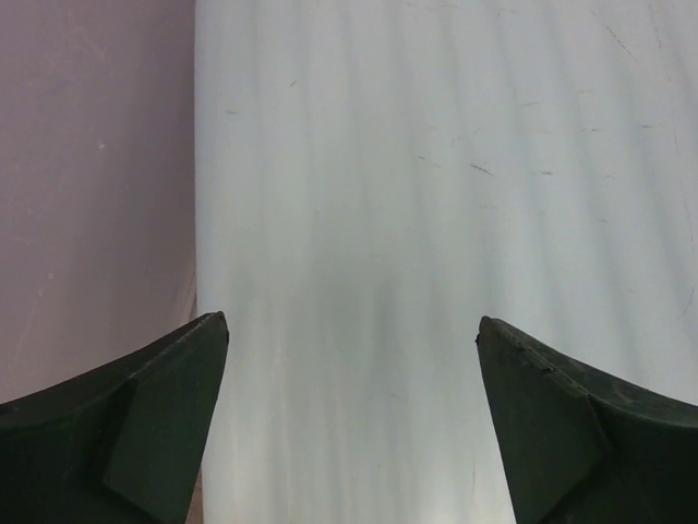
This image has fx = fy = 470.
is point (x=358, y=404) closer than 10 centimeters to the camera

No

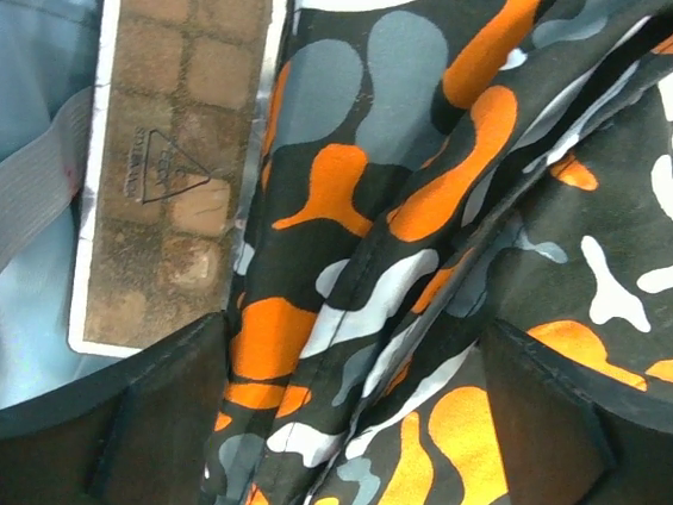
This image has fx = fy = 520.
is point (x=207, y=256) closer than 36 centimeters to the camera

Yes

